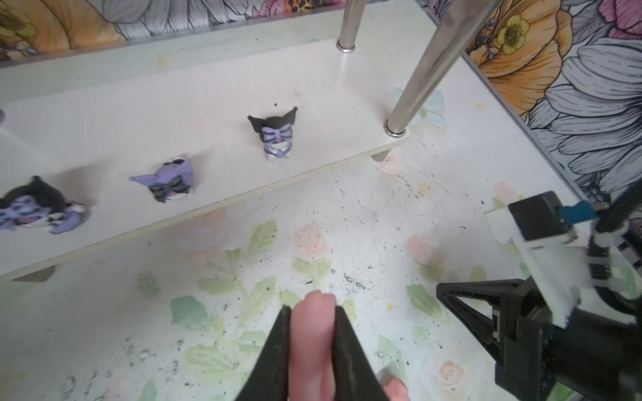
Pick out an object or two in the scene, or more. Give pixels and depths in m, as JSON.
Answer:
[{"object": "pink pig", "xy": [313, 336], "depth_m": 0.078}]

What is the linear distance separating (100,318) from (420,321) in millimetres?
378

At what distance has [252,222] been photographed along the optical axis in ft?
1.02

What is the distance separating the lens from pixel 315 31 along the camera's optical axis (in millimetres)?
470

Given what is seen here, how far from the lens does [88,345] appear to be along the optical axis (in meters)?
0.24

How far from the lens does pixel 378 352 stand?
0.27 metres

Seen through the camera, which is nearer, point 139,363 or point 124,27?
point 139,363

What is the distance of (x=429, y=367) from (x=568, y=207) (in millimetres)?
215

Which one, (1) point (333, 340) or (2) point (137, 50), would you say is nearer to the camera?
(1) point (333, 340)

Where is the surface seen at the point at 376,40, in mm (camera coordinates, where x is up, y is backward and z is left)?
(303, -477, -134)

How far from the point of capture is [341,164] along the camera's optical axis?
0.29 meters

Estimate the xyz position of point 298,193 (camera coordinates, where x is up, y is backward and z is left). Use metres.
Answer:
(0.000, -0.332, 0.022)

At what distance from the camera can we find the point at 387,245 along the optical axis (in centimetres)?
31.7

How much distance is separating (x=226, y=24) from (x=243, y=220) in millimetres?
405

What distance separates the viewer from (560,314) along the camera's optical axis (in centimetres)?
17.0

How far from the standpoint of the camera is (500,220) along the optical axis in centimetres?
20.0

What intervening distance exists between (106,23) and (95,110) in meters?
0.24
